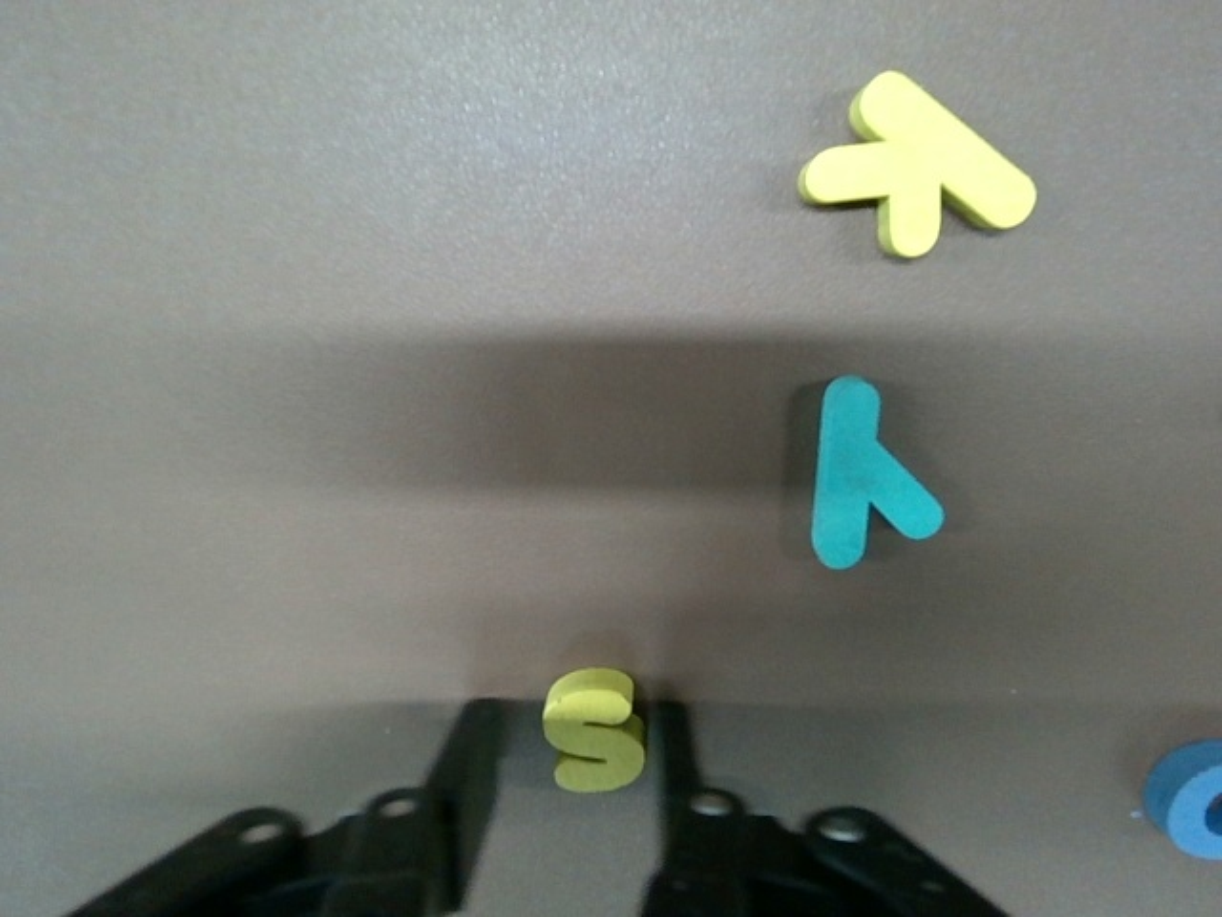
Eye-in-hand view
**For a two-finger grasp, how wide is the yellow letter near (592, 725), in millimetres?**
~19mm

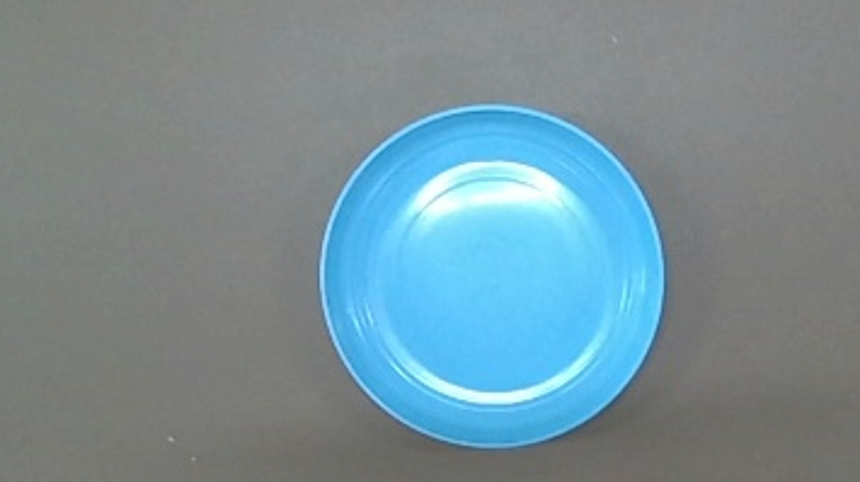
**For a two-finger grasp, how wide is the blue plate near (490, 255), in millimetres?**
~197mm

